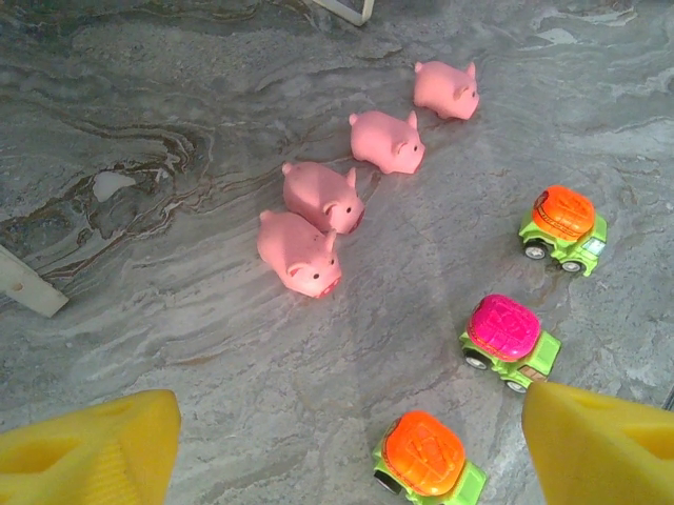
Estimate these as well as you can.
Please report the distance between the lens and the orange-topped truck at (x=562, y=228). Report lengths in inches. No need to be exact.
9 inches
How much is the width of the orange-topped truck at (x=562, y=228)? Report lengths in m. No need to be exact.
0.04 meters
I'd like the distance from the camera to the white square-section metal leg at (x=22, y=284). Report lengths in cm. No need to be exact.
16 centimeters
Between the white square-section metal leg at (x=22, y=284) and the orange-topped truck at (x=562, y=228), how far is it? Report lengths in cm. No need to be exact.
26 centimeters
